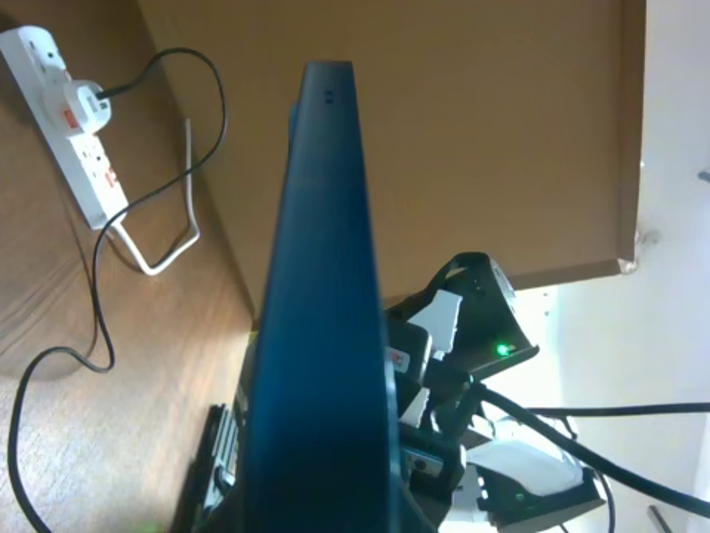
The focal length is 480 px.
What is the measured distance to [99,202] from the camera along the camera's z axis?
50.5 cm

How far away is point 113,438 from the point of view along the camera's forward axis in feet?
1.58

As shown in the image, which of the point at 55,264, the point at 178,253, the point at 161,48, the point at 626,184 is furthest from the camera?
the point at 626,184

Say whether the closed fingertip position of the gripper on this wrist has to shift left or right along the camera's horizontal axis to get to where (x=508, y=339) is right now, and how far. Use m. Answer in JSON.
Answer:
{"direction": "right", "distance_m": 0.088}

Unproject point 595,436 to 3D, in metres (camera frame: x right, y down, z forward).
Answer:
(1.681, 1.190, 3.427)

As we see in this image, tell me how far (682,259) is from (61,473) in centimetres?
324.7

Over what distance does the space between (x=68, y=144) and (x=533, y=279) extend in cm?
87.2

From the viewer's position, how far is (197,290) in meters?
0.77

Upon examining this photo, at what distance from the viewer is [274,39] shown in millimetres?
805

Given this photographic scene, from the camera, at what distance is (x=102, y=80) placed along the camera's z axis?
612mm

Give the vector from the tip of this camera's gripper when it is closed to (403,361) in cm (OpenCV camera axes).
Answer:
(2.3, 0.2, 8.8)

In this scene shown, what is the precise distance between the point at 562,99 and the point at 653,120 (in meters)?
2.07

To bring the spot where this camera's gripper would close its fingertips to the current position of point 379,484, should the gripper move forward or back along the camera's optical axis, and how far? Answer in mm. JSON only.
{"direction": "back", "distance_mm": 37}

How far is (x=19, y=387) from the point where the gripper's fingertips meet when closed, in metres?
0.39

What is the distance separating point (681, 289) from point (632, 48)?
2639 millimetres

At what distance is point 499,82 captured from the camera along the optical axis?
82.8 centimetres

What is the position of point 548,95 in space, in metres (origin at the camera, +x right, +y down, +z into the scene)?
(0.330, -0.293, 0.838)

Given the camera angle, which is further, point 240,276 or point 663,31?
point 663,31

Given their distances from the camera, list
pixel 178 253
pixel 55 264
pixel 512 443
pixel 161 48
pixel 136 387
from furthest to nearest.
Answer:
pixel 161 48, pixel 178 253, pixel 136 387, pixel 55 264, pixel 512 443

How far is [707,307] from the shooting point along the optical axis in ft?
9.69

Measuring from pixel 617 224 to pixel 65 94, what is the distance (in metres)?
0.94

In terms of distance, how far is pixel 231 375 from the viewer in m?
0.85

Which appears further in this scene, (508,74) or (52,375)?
(508,74)

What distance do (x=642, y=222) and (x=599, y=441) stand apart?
164.3 cm

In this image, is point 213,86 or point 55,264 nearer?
point 55,264

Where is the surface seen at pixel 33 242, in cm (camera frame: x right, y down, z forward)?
(-29.6, -2.2, 42.5)

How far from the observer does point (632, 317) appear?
3026mm
